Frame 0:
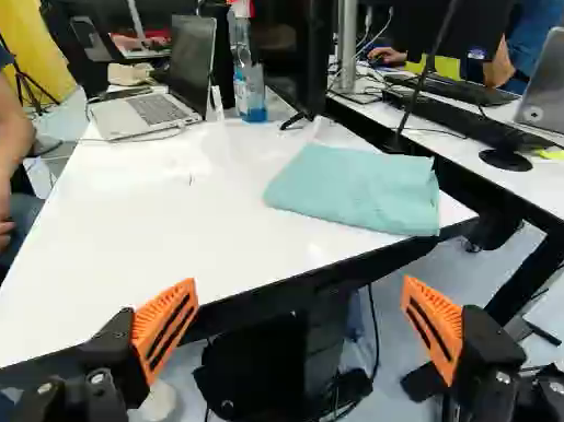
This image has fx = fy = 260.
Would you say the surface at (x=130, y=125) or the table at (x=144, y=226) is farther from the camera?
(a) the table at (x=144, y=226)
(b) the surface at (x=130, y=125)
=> (b)
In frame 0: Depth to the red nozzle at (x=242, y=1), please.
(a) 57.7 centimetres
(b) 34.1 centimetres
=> (a)
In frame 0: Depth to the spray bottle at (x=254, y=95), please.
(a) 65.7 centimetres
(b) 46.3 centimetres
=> (a)
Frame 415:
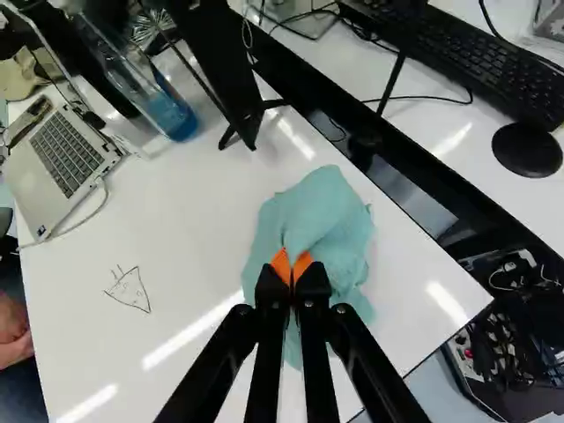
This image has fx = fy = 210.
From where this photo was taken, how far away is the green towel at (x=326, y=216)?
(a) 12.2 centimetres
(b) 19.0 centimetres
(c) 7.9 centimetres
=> (b)
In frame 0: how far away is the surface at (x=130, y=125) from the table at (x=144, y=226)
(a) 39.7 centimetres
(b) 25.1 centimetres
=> (a)
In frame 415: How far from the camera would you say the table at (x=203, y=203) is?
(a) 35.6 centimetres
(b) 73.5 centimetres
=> (a)
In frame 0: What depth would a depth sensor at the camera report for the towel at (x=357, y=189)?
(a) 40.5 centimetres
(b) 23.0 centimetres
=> (a)
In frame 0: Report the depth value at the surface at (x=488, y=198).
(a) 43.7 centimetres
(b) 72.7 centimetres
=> (a)
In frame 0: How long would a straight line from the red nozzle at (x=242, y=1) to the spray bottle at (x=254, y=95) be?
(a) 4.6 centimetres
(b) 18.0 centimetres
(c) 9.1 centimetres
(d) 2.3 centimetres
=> (b)
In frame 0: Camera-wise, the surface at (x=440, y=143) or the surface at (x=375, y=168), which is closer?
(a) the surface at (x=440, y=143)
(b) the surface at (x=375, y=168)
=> (b)
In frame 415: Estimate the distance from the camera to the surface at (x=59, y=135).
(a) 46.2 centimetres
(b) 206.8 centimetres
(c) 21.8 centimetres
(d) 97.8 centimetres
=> (a)
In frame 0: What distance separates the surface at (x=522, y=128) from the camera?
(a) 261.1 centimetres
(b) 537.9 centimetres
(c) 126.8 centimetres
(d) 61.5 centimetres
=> (d)
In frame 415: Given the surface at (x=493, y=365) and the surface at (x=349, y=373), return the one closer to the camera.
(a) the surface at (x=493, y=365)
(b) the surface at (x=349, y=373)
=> (b)
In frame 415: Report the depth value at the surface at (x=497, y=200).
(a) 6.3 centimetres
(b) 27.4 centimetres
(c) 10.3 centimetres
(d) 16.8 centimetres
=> (b)
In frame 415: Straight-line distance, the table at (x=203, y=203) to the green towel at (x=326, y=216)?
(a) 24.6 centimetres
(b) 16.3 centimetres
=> (a)
